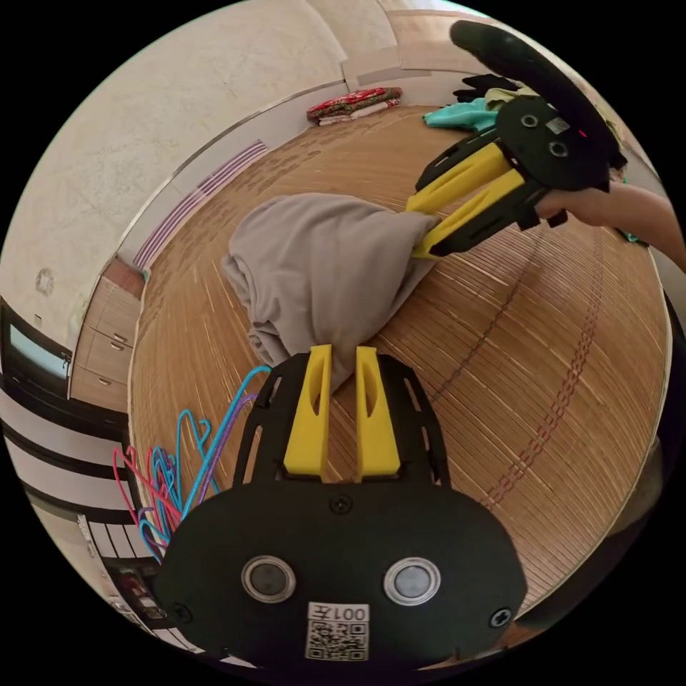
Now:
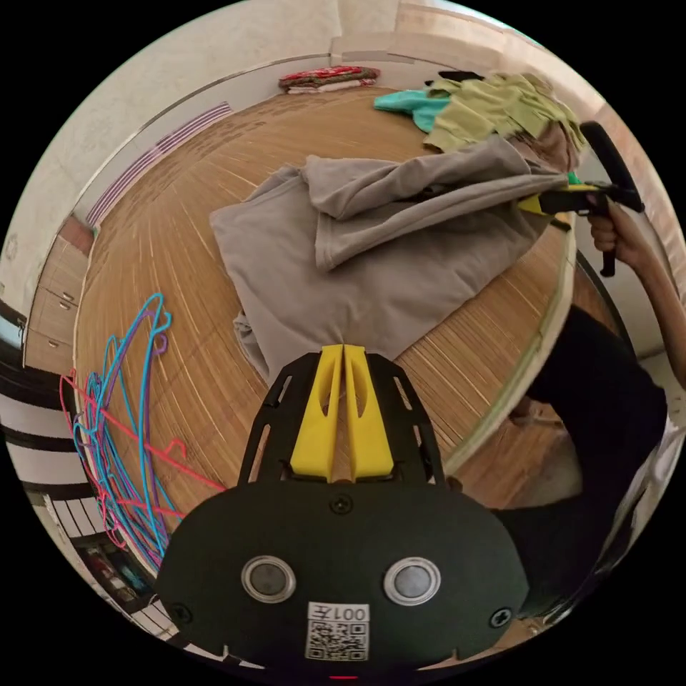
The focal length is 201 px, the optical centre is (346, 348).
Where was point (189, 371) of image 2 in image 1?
hidden
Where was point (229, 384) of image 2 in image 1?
hidden
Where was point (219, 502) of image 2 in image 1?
on the gripper
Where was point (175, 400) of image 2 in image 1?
hidden
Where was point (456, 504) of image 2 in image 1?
on the gripper
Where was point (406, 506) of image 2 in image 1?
on the gripper
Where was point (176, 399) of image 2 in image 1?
hidden
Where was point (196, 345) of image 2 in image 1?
hidden
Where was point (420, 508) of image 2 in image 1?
on the gripper
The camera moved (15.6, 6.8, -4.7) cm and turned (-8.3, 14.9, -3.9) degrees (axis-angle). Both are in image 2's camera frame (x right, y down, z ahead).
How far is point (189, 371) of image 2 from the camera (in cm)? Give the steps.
In image 1: hidden, so can't triangulate
Depth ≈ 20.1 cm
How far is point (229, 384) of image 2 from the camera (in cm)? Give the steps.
In image 1: hidden, so can't triangulate
Depth ≈ 19.2 cm
